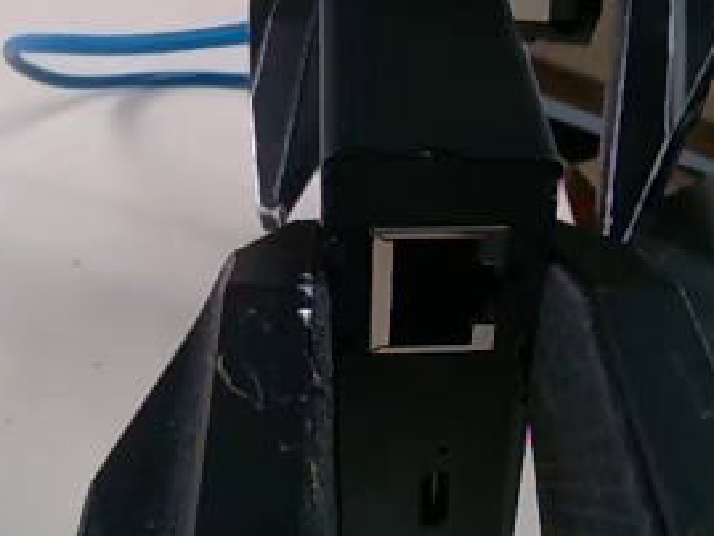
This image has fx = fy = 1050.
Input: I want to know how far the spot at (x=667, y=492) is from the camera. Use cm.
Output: 6.4
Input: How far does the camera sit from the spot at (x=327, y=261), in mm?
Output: 90
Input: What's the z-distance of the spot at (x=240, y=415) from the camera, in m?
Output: 0.069
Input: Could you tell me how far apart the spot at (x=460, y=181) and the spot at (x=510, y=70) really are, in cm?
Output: 1.7
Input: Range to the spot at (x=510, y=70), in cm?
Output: 9.8
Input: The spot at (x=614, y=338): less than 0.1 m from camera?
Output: Yes
